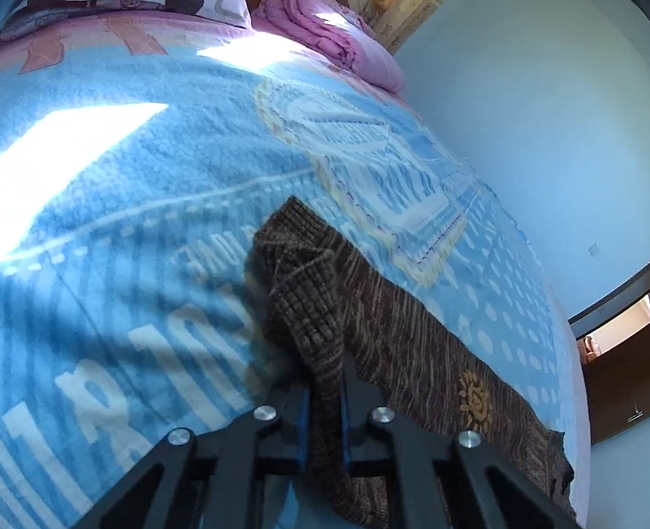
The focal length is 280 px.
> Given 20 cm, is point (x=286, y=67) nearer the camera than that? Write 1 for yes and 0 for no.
0
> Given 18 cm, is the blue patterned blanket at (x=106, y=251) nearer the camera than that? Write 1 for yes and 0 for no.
1
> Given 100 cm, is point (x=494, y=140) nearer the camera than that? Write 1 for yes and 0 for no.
0
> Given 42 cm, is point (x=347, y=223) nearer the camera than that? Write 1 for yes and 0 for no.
1
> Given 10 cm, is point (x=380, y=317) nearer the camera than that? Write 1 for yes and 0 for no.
0
